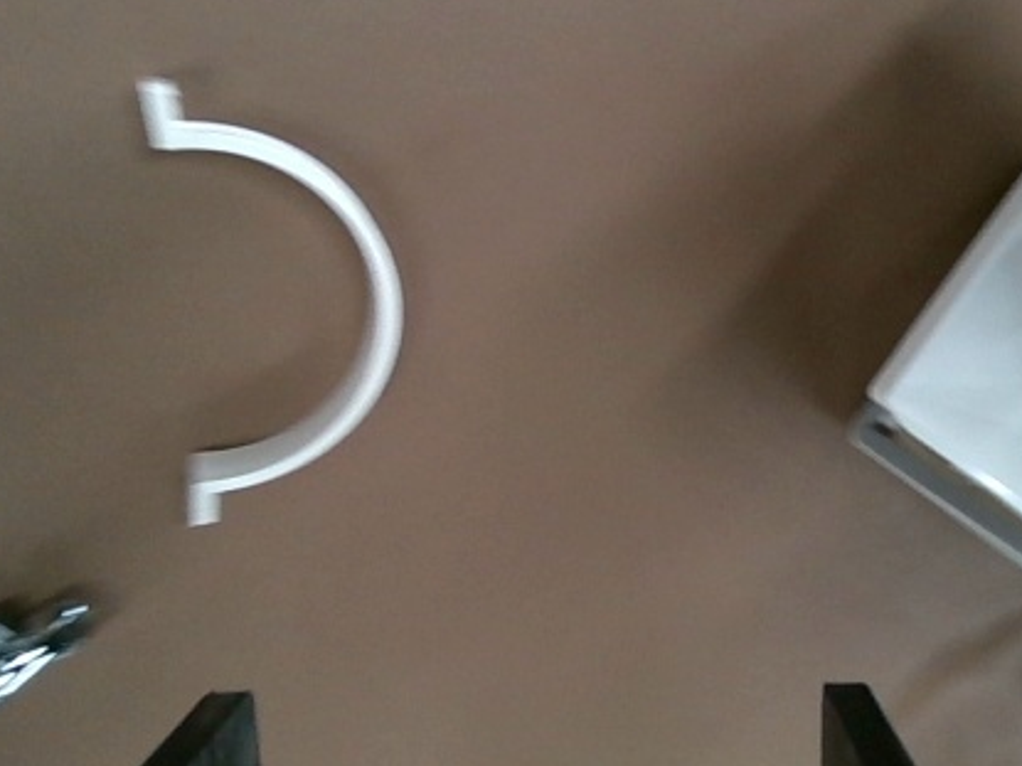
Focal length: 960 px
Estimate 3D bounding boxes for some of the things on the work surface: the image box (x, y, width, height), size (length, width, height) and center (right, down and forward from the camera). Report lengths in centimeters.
- white curved plastic part: [138, 79, 266, 446], [19.1, 9.8, 1.8], [-9.9, -3.3, 42.9] cm

